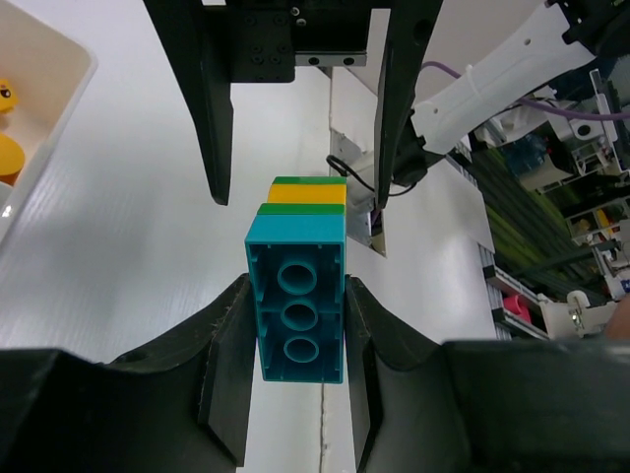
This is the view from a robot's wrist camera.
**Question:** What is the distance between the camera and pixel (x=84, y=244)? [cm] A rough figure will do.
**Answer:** That's 32 centimeters.

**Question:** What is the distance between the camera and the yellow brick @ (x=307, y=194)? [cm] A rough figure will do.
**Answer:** That's 15 centimeters.

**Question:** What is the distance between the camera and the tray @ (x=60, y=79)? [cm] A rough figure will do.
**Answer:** That's 30 centimeters.

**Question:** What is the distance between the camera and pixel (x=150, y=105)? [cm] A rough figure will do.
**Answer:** That's 42 centimeters.

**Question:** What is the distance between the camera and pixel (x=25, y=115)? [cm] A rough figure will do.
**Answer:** That's 33 centimeters.

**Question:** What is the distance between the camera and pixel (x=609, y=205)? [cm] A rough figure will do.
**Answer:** That's 518 centimeters.

